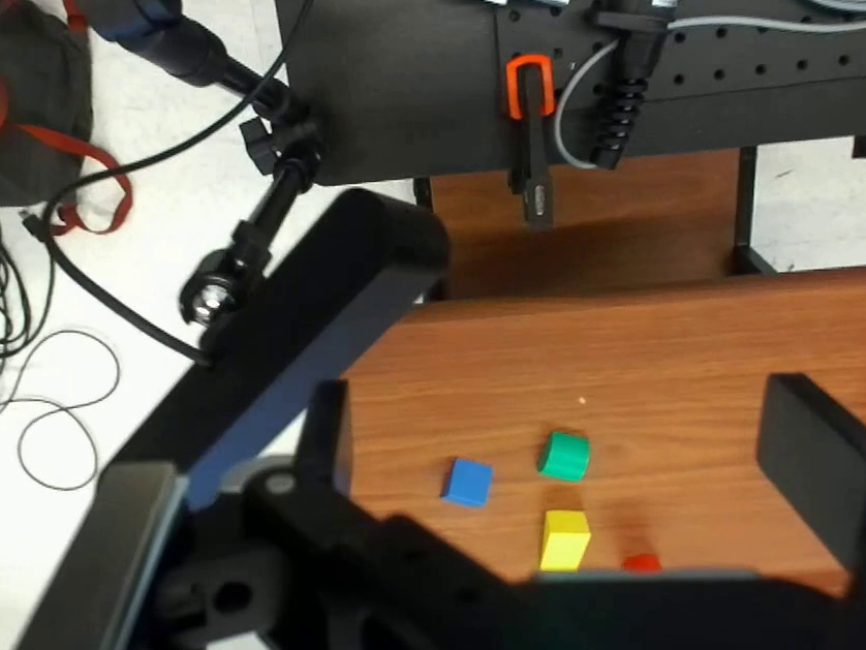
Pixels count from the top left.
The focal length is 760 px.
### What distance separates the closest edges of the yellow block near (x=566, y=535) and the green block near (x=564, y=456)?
Approximately 3.7 centimetres.

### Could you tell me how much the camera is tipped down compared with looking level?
Approximately 66 deg.

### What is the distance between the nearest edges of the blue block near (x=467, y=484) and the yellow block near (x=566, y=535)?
Approximately 5.0 centimetres.

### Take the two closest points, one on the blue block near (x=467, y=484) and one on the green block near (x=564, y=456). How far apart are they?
Approximately 3.8 centimetres.

